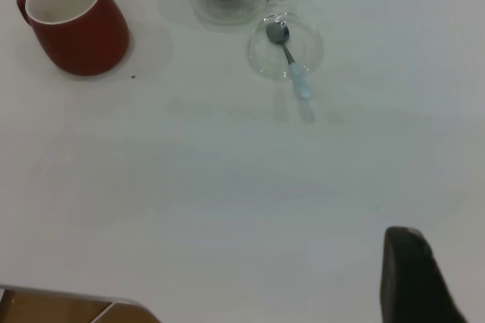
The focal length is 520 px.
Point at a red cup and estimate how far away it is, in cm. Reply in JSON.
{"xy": [78, 22], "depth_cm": 53.1}
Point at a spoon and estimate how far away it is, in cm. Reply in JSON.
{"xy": [277, 31], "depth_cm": 59.9}
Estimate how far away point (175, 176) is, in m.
0.518
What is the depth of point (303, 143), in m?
0.527
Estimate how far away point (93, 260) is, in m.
0.481
